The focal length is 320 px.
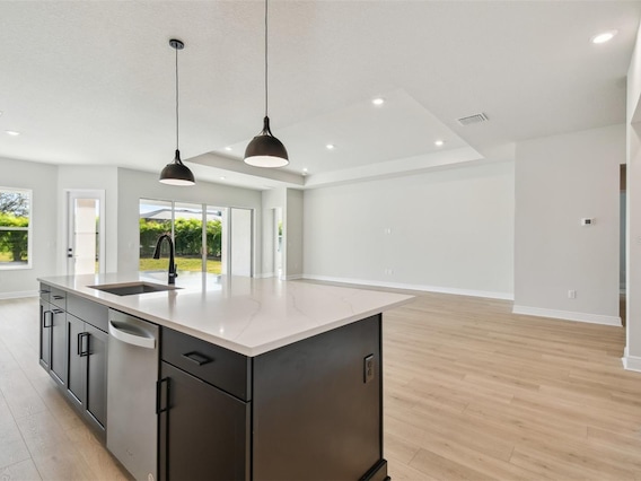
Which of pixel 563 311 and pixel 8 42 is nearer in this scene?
pixel 8 42

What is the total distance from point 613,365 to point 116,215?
830cm

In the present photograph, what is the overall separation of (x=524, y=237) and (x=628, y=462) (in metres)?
3.93

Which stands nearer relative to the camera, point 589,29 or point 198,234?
point 589,29

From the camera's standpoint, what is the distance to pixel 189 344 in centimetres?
126

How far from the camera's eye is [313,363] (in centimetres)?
130

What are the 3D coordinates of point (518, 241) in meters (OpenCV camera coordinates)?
(3.18, 0.01, 5.25)

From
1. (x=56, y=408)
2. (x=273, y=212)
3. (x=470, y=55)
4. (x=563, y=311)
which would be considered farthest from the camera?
(x=273, y=212)

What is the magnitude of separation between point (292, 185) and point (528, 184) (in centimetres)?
565

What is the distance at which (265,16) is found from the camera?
7.53ft

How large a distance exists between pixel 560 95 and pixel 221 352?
4412 mm

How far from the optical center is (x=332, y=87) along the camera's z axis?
3.38 metres

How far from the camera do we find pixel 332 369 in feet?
4.57

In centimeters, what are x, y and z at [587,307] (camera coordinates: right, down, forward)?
(386, 97, 473)

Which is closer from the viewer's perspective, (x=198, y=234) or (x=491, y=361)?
(x=491, y=361)

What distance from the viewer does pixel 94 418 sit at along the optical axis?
1.90 metres

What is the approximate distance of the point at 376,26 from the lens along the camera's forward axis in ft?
7.98

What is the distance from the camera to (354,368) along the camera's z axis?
1.53 meters

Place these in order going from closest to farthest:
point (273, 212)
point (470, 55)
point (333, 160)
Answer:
1. point (470, 55)
2. point (333, 160)
3. point (273, 212)

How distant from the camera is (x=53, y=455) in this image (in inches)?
71.9

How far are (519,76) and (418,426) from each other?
3306 millimetres

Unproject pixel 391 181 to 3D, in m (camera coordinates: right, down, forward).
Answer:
(1.78, -1.50, 8.20)

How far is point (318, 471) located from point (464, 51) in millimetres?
3184
